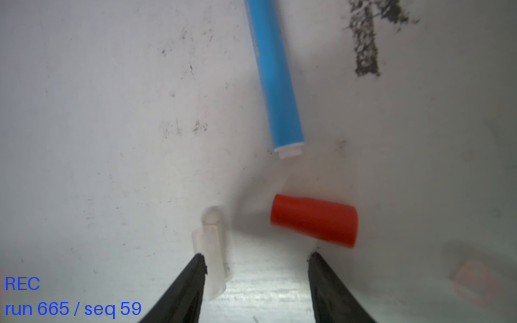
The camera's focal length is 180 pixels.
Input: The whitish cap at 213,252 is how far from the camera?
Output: 11.5 centimeters
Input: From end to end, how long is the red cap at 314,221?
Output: 4.1 centimeters
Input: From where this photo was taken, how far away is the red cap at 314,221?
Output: 8.9 centimeters
